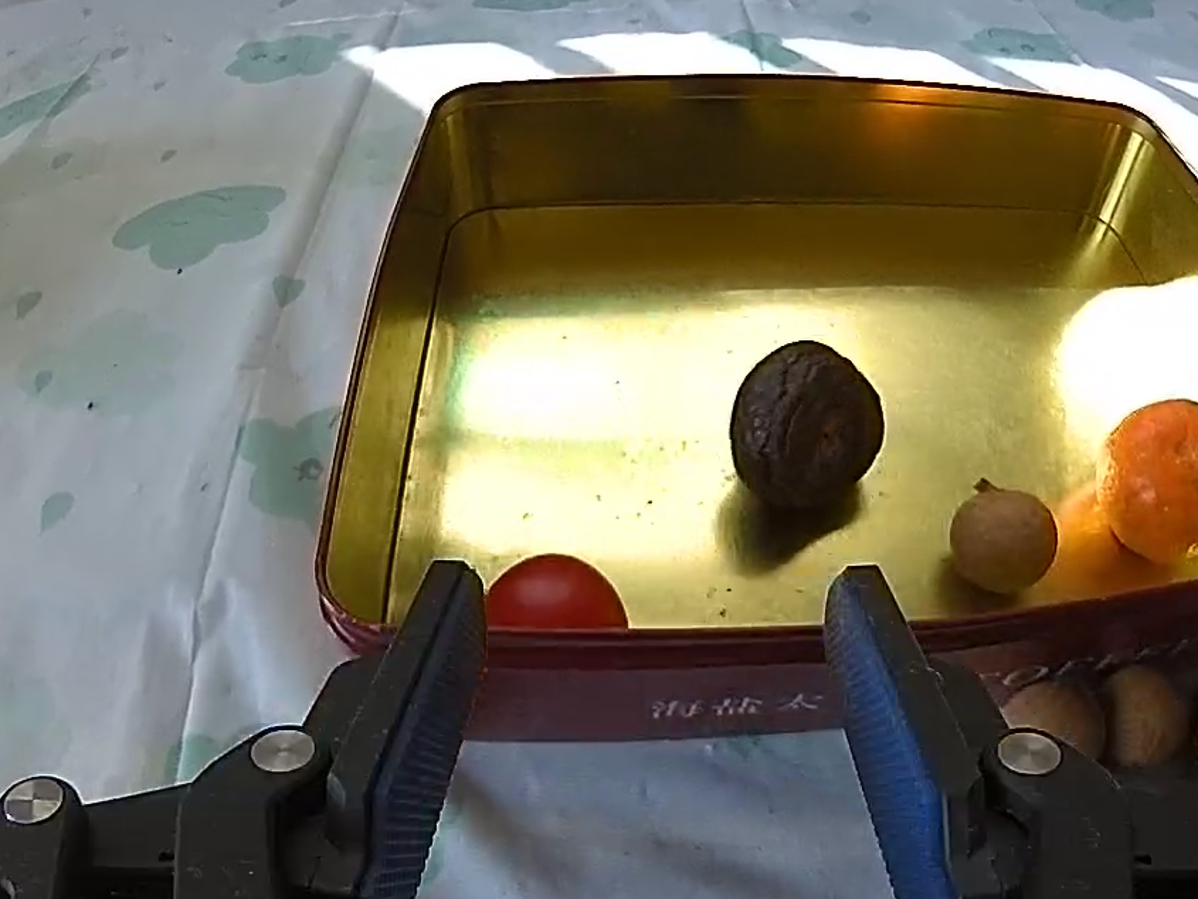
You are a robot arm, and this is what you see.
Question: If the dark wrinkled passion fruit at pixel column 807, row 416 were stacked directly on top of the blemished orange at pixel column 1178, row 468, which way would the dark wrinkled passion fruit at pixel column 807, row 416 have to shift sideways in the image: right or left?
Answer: Right.

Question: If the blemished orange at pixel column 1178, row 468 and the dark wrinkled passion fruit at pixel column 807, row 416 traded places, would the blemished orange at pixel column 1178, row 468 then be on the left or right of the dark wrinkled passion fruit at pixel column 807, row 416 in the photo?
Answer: Left.

